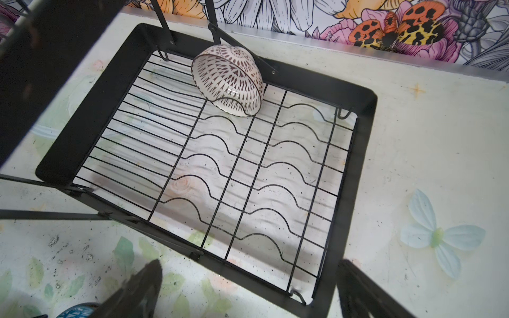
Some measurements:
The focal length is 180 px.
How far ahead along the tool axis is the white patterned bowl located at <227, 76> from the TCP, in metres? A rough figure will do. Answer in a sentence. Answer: The forward distance from the fingertips along the gripper's axis to the white patterned bowl located at <227, 76> is 0.27 m.
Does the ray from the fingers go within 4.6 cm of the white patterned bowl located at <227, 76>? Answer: No.
